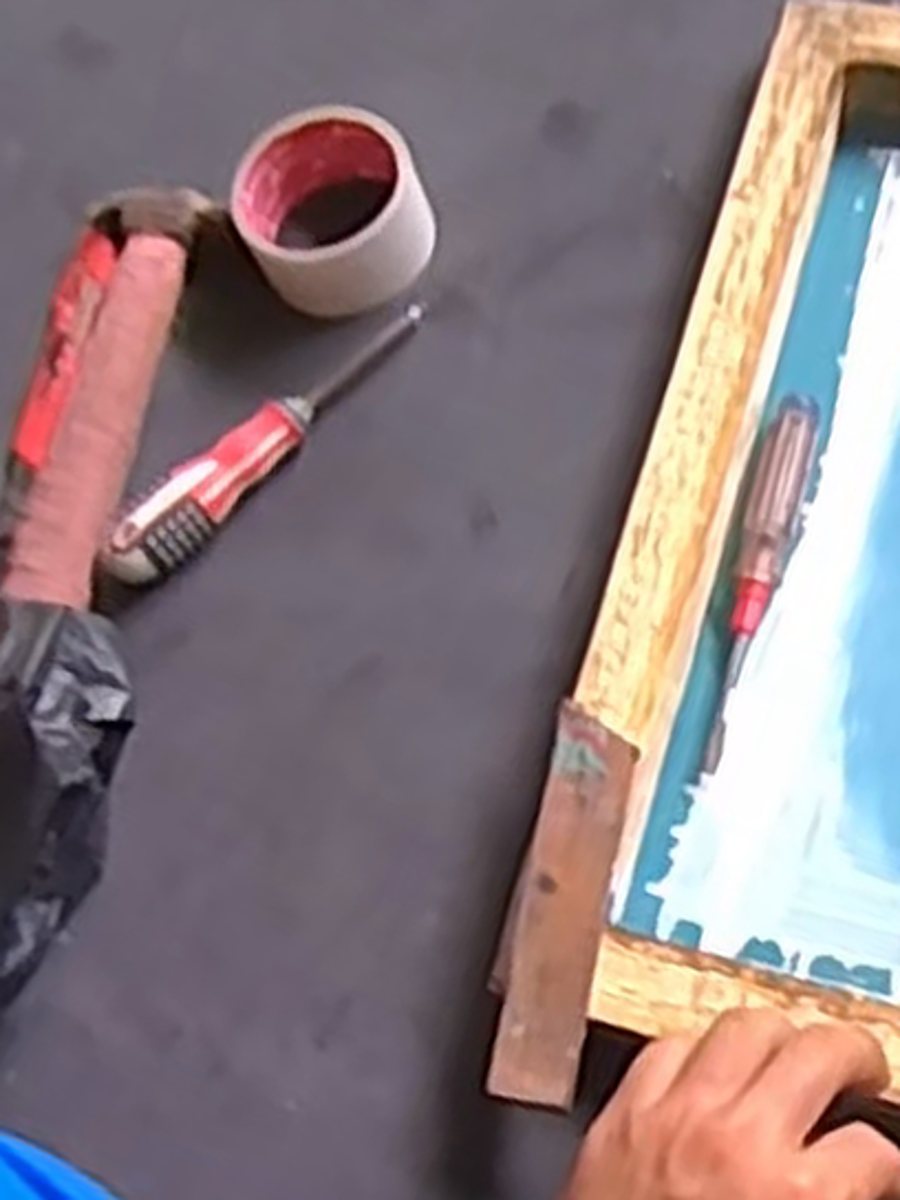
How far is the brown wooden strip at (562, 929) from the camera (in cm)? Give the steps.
Edges: (593, 716), (518, 1103)
Actual size across the view ≈ 14.7 cm
Size in pixels = sqrt((593 - 518)^2 + (1103 - 716)^2) = 394 px
Focal length ≈ 1690 px
Distance from the camera = focal length * actual size / size in pixels = 1690 * 14.7 / 394 = 63.1 cm
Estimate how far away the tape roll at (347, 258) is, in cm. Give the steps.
Edges: (331, 104), (331, 319)
Actual size across the view ≈ 10.2 cm
Size in pixels = 319 - 104 = 215 px
Distance from the camera = focal length * actual size / size in pixels = 1690 * 10.2 / 215 = 80.2 cm
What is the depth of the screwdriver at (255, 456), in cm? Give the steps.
Edges: (128, 586), (415, 301)
Actual size across the view ≈ 18.4 cm
Size in pixels = sqrt((415 - 128)^2 + (586 - 301)^2) = 404 px
Distance from the camera = focal length * actual size / size in pixels = 1690 * 18.4 / 404 = 77.0 cm
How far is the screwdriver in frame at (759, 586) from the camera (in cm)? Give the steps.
Edges: (802, 394), (706, 779)
Actual size across the view ≈ 16.7 cm
Size in pixels = sqrt((802 - 706)^2 + (779 - 394)^2) = 397 px
Distance from the camera = focal length * actual size / size in pixels = 1690 * 16.7 / 397 = 71.1 cm
